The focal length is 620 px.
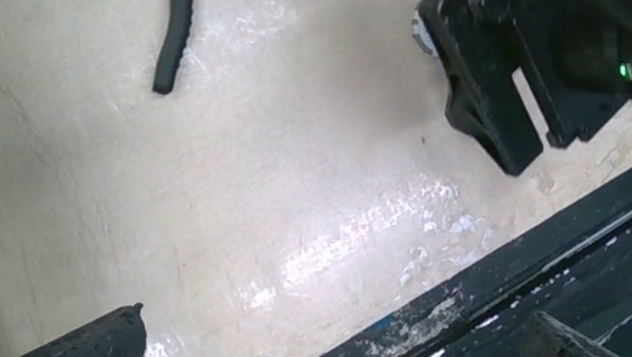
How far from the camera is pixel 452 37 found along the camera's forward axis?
26.4cm

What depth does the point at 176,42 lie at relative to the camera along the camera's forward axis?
0.334 meters

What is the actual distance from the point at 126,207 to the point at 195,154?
0.047 m

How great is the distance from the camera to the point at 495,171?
404mm

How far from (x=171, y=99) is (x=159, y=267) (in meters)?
0.094

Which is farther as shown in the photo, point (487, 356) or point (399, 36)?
point (487, 356)

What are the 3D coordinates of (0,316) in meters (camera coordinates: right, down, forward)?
(-0.166, 0.073, 0.333)

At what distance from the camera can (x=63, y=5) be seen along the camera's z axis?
330mm

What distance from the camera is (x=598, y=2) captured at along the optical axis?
16.5 cm

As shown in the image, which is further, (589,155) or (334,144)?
(589,155)

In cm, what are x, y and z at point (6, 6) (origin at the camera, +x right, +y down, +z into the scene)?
(-15.3, -8.5, 32.3)

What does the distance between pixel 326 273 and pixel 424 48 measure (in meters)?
0.151

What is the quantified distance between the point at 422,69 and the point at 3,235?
0.833ft

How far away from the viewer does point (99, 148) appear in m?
0.340

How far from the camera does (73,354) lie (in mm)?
113

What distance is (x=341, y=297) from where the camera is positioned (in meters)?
0.384

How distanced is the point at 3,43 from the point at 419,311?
282 mm

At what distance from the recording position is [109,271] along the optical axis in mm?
346

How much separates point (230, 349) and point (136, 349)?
0.761 feet

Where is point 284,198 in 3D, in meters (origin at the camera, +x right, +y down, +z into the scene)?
(-0.018, 0.012, 0.369)

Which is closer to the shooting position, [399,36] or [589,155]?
[399,36]

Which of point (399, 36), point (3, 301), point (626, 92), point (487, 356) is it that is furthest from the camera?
point (487, 356)

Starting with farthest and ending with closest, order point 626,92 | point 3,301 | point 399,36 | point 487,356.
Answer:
point 487,356 → point 399,36 → point 3,301 → point 626,92
